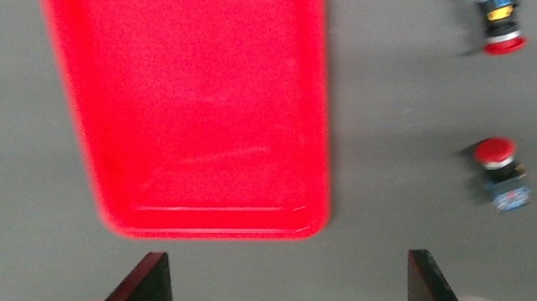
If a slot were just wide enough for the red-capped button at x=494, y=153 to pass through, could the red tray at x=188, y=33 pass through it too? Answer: no
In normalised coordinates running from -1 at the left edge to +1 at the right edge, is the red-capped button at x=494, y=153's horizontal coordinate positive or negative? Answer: positive
